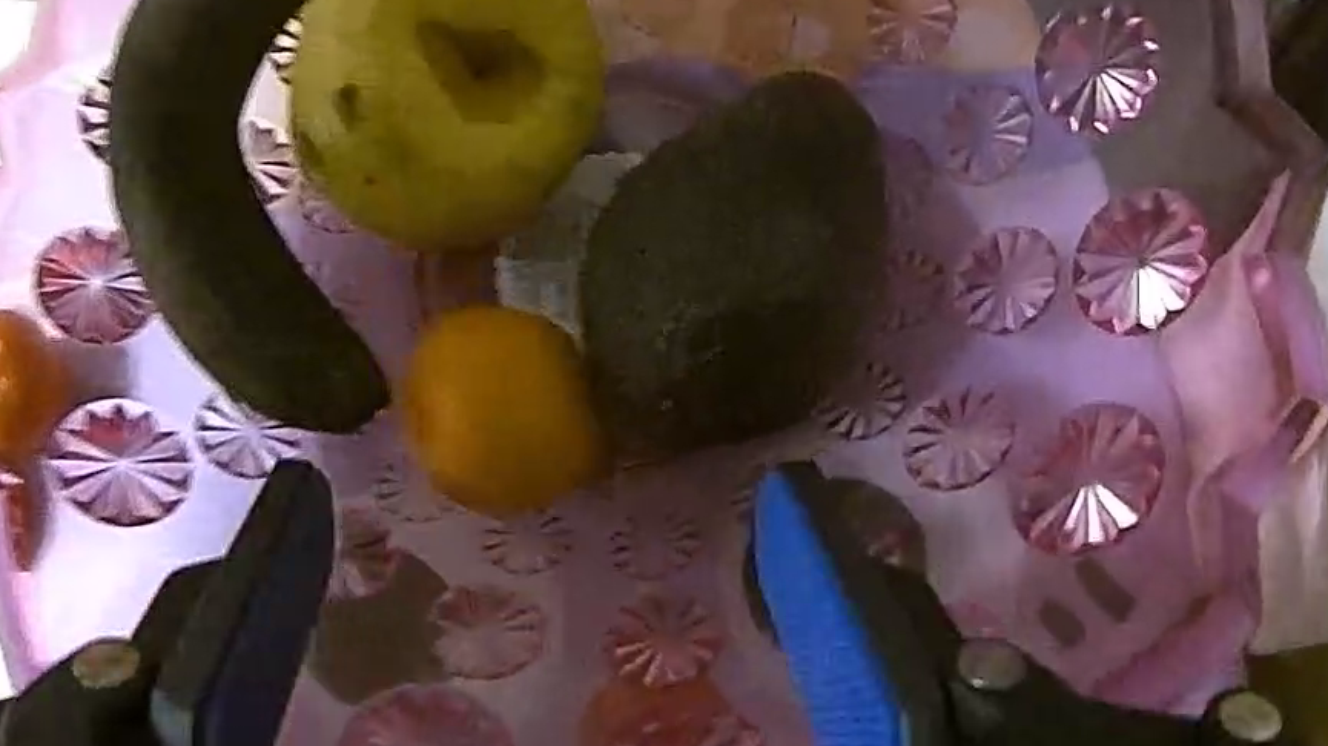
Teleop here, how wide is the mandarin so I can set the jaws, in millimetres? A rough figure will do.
About 36 millimeters, judging by the image.
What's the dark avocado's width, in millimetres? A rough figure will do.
Close to 59 millimeters.
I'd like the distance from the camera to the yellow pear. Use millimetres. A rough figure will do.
182 millimeters from the camera.
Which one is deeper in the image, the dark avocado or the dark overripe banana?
The dark overripe banana, it's more distant.
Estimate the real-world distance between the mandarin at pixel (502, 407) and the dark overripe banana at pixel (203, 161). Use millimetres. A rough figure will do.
It's about 80 millimeters.
